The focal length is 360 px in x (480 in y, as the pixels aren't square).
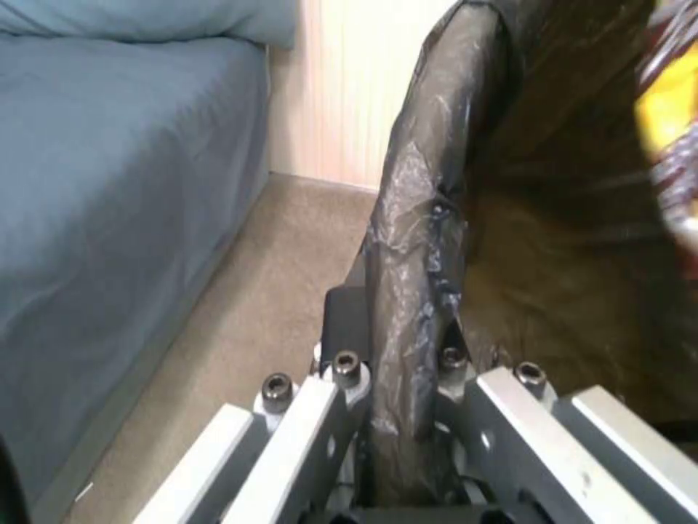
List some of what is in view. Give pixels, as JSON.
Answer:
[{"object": "dark bag", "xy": [411, 240]}]

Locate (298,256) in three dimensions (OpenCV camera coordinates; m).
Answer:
(-0.106, -0.017, 0.782)

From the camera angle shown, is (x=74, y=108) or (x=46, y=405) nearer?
(x=46, y=405)

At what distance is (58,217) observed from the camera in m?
0.355

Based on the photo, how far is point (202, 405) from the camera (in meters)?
0.562

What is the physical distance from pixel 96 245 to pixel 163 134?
15.0cm

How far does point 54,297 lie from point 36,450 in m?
0.113

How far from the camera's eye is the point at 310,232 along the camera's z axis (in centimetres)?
83.1

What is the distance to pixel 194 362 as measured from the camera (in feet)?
1.995

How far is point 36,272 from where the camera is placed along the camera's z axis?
1.083 ft

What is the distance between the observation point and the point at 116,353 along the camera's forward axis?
0.431 meters

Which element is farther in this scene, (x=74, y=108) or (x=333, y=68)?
(x=333, y=68)

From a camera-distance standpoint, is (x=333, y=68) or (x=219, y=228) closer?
(x=219, y=228)

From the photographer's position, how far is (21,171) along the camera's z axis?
0.382 metres

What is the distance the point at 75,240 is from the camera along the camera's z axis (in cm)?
36.2

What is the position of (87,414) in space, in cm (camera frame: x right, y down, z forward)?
(-29.2, 12.4, 40.1)

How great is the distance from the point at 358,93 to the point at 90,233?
1.943 feet

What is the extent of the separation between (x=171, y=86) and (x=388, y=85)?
44.5 centimetres
